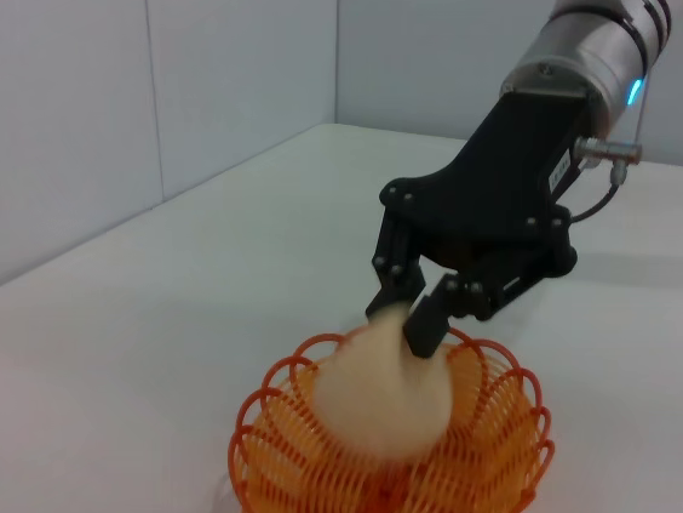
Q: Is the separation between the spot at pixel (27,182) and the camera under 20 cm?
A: no
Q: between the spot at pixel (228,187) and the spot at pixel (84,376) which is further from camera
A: the spot at pixel (228,187)
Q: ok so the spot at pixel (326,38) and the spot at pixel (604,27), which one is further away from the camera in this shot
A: the spot at pixel (326,38)
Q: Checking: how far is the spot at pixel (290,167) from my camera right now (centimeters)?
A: 81.3 cm
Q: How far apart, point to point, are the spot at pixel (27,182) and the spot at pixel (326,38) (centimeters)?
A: 48.9 cm
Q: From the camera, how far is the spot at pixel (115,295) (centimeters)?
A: 52.6 cm
